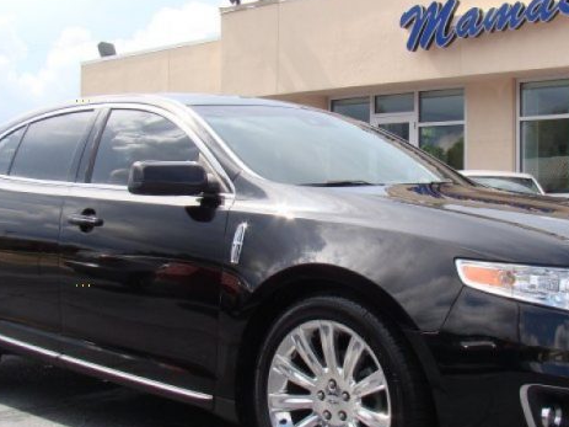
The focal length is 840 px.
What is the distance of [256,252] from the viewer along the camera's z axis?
3.26 meters

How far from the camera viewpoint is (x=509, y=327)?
2.64 meters

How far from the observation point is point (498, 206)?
3.26m

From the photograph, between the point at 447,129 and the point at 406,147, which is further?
the point at 447,129

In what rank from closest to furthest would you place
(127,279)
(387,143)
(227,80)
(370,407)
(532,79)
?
(370,407) < (127,279) < (387,143) < (532,79) < (227,80)

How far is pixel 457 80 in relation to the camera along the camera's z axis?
1533cm

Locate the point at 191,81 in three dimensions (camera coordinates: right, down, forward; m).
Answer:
(-2.24, -3.16, 20.24)

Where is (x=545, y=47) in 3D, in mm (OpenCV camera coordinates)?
(4365, -2780, 13857)

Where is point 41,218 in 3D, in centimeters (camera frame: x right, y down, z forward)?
(-122, 3, 427)

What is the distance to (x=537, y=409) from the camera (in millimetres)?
2606

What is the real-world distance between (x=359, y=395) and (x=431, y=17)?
1301 centimetres

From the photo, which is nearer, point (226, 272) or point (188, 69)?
point (226, 272)

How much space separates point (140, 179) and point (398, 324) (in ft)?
4.11

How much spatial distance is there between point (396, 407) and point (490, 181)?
22.1 ft

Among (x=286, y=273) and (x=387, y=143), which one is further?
(x=387, y=143)

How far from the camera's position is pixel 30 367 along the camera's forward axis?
18.6 feet

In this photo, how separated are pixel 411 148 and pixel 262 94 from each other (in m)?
13.5

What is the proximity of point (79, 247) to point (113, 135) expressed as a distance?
0.62m

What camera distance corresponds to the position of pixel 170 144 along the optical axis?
3962mm

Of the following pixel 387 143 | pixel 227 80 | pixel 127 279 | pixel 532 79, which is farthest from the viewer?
pixel 227 80

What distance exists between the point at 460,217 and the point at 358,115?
14667 mm

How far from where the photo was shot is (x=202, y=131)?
3834 millimetres

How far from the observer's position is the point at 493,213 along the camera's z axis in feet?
10.1
